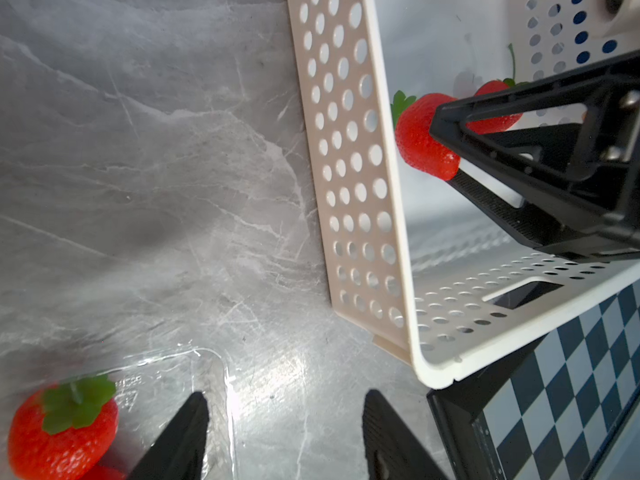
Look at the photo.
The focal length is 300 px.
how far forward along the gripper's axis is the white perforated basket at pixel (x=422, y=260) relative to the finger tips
14.7 centimeters.
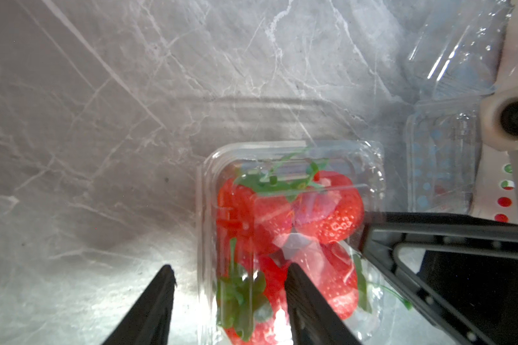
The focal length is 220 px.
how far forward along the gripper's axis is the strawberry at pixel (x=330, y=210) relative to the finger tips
2.2 centimeters.
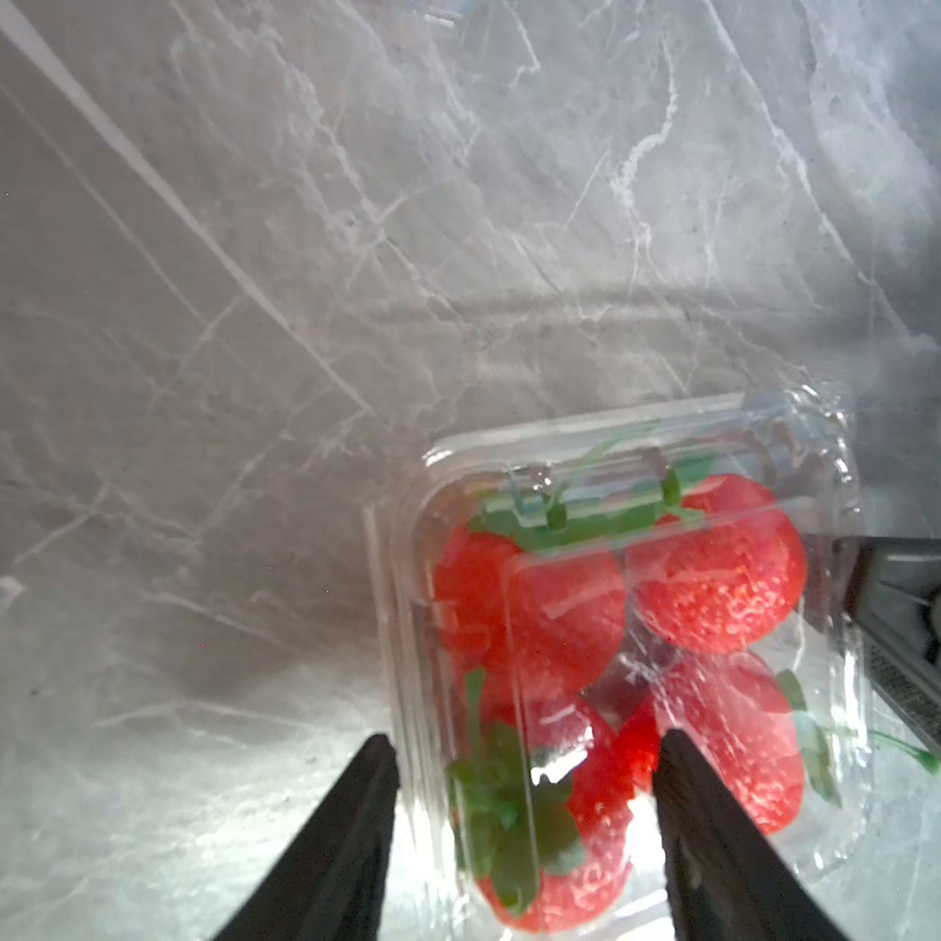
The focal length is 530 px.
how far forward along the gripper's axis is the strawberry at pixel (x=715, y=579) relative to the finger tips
2.1 centimeters.
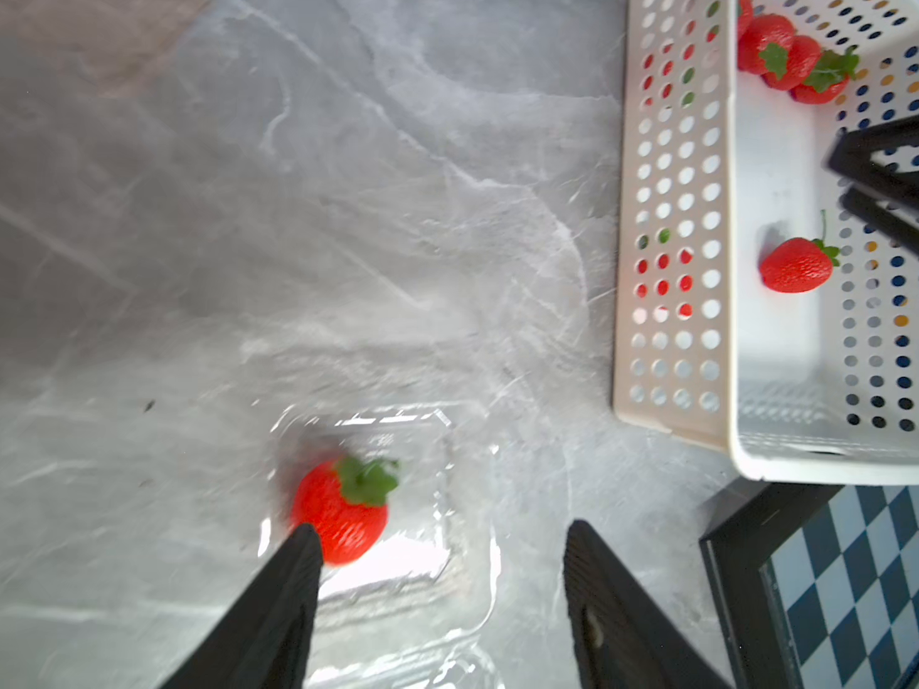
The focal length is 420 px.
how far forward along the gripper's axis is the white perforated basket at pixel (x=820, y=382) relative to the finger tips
23.6 centimeters.
